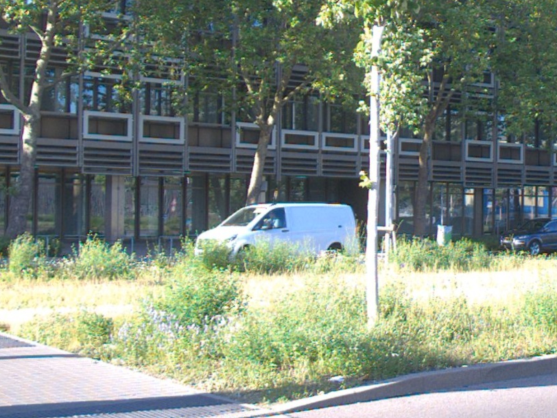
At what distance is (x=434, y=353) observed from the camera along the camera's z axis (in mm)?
9458

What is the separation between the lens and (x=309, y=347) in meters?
9.26

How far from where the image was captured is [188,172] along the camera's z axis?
53473mm

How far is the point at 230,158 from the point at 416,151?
12.6m

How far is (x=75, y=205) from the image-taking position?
52.9 metres

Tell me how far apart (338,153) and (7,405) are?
161 feet

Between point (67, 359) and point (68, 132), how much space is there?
39102 mm

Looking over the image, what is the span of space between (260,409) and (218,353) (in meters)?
2.17

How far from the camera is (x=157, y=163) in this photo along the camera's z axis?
49.4 meters

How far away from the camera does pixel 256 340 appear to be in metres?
9.64

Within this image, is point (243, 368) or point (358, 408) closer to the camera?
point (358, 408)

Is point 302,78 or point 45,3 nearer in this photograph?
point 45,3

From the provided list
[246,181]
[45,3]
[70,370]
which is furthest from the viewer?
[246,181]

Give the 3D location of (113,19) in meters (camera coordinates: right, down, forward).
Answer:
(-6.97, -7.68, 48.32)

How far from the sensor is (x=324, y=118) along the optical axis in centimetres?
5627

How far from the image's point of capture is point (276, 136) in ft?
174

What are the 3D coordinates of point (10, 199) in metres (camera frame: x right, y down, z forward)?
(-11.54, -0.41, 49.96)

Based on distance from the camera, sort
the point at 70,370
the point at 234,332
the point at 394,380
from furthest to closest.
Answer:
the point at 234,332 → the point at 70,370 → the point at 394,380

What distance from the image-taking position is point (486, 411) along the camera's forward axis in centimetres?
797

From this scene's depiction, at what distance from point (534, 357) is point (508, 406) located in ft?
5.46

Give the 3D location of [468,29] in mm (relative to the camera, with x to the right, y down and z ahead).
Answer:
(7577, -6823, 43621)

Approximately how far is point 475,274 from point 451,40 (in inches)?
997

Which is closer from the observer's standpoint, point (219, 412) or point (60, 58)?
point (219, 412)
